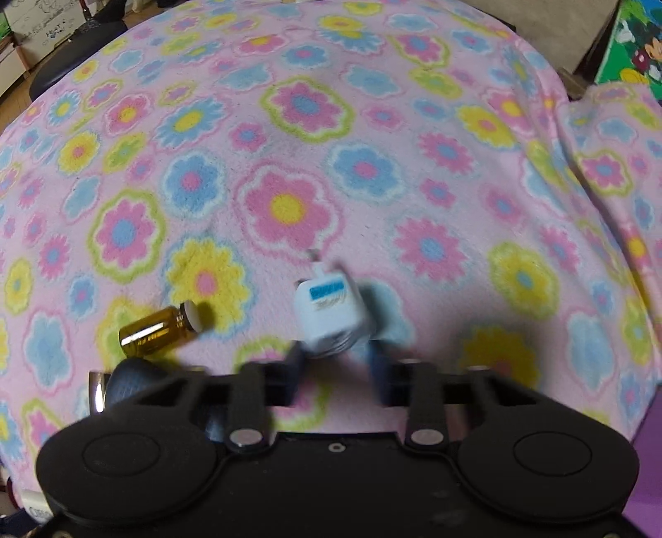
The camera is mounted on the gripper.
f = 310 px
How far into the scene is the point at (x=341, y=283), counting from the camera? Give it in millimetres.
The estimated depth of the point at (x=341, y=283) from the camera is 144 mm.

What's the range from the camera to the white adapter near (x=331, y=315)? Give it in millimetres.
In camera coordinates, the white adapter near (x=331, y=315) has a depth of 136 mm.

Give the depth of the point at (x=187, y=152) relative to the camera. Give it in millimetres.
The camera is separated from the point at (x=187, y=152) by 201 mm.

